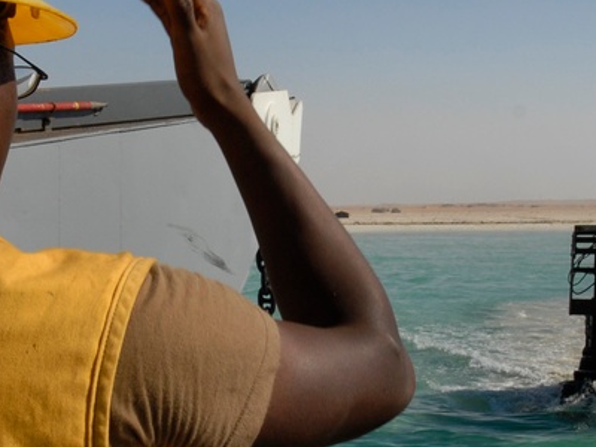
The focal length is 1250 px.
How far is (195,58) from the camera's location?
1685mm

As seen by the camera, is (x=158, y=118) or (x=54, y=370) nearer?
(x=54, y=370)

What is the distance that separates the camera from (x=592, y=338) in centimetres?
2217

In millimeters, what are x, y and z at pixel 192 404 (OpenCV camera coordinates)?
(-112, 193, 1336)

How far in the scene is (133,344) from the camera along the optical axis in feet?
4.29

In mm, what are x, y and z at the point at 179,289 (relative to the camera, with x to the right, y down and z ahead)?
(-127, 71, 1350)

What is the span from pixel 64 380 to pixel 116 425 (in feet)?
0.25

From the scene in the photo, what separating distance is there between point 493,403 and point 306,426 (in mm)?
23024

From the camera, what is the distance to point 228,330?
135 centimetres

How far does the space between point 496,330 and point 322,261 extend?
37.4 m

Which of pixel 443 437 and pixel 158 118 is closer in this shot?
pixel 158 118

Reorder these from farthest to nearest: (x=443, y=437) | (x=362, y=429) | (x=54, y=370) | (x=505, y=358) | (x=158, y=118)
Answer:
(x=505, y=358), (x=443, y=437), (x=158, y=118), (x=362, y=429), (x=54, y=370)

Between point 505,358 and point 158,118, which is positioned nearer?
point 158,118

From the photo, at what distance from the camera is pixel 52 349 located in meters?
1.29

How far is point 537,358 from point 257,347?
99.7 feet

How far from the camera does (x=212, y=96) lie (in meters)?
1.67

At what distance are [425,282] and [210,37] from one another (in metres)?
58.9

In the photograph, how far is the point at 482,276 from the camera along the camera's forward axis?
6388 centimetres

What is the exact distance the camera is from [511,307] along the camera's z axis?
152 feet

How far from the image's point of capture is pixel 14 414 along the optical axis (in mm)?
1298

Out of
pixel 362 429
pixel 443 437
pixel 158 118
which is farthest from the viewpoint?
pixel 443 437

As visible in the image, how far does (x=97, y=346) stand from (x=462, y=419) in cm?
2174

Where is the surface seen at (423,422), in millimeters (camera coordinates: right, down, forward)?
(2268, 3583, 22377)
